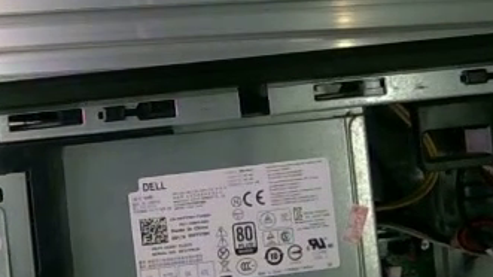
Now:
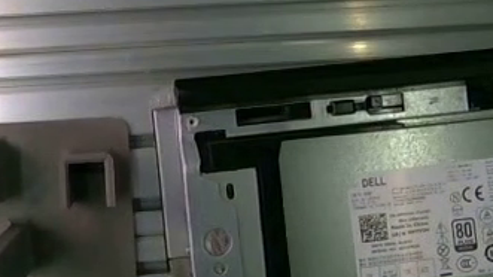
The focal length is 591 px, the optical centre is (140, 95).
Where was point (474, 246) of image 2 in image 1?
[254, 249]
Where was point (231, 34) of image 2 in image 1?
[106, 39]
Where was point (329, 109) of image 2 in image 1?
[101, 115]
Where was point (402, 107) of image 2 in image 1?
[174, 114]
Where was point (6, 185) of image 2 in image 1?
out of view
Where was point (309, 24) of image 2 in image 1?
[184, 28]
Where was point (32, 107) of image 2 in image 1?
out of view
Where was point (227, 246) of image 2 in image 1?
out of view
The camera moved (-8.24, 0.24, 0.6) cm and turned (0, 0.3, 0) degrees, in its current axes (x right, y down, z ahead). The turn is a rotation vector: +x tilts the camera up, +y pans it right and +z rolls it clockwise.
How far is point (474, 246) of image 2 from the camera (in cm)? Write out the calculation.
Match in image 1: (254, 249)
Lens distortion: small
Corrected for the turn = (254, 249) rotated by (0, -0.3, 0) degrees = (251, 249)
Disparity in x = 251 - 474 = -223 px
Pixels from centre = 251 - 140 = 111 px
Depth = (focal length * move right - pixels from centre * move ahead) / disparity = (591 * (-8.24) - 111 * 0.6) / (-223) = (-4869.84 - 66.6) / (-223) = -4936.44 / (-223) = 22.1 cm
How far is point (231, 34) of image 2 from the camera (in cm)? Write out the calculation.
Match in image 1: (106, 39)
Lens distortion: small
Corrected for the turn = (106, 39) rotated by (0, -0.3, 0) degrees = (103, 39)
Disparity in x = 103 - 231 = -128 px
Pixels from centre = 103 - 140 = -37 px
Depth = (focal length * move right - pixels from centre * move ahead) / disparity = (591 * (-8.24) - (-37) * 0.6) / (-128) = (-4869.84 - (-22.2)) / (-128) = -4847.64 / (-128) = 37.9 cm
